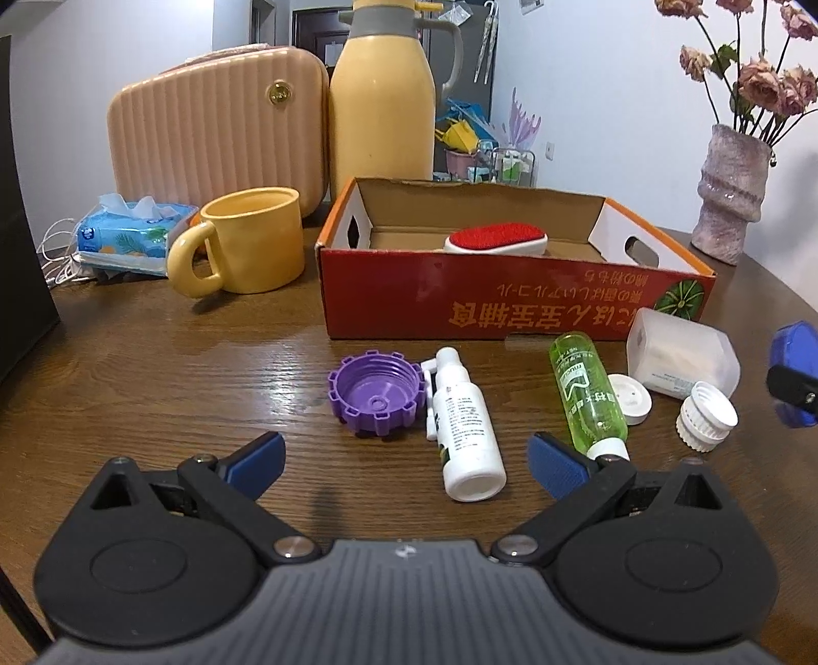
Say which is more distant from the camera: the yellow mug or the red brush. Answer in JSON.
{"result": "red brush"}
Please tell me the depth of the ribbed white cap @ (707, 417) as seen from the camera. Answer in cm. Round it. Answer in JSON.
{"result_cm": 18}
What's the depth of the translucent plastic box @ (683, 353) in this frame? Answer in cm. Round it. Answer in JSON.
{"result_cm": 21}
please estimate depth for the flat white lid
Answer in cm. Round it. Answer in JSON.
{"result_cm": 22}
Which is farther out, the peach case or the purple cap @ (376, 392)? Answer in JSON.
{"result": "peach case"}
